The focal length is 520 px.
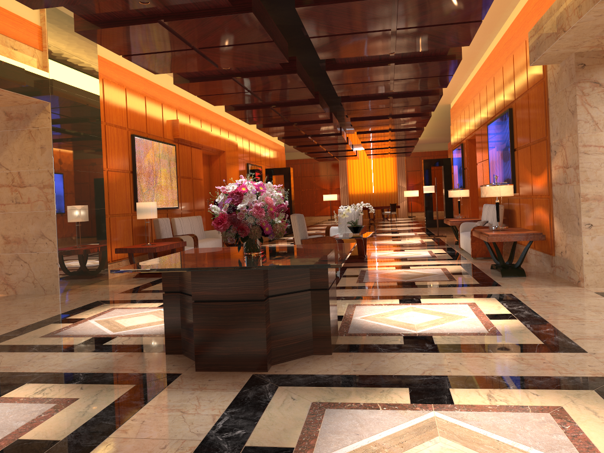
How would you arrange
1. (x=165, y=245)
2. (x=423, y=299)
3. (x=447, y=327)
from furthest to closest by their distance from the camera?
1. (x=165, y=245)
2. (x=423, y=299)
3. (x=447, y=327)

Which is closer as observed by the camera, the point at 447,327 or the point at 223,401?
the point at 223,401

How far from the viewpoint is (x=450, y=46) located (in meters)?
7.52

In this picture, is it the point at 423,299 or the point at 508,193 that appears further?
the point at 508,193

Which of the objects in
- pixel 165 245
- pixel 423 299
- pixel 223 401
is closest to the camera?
pixel 223 401

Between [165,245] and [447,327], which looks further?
[165,245]

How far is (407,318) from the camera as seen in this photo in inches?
195

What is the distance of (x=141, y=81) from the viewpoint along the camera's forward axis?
34.4ft

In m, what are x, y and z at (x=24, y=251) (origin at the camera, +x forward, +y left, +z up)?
(7.58, 4.03, -0.67)

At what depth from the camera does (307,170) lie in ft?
103

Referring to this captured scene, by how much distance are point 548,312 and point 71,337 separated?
447cm

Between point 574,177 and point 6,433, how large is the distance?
6131mm

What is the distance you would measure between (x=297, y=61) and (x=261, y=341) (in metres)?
6.19

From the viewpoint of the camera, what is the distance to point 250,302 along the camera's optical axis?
3.59 meters

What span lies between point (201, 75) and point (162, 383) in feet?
21.1

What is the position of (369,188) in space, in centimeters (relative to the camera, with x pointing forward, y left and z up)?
(3084, -398, 101)

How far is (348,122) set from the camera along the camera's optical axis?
2032 cm

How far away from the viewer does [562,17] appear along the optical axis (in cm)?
536

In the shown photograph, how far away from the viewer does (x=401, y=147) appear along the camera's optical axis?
22.6 metres

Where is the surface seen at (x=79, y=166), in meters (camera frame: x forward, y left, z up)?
(8.10, 3.45, 0.61)

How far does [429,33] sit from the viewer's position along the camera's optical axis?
6.87m

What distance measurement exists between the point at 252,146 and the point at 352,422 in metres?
16.7

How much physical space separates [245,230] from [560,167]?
4.66m
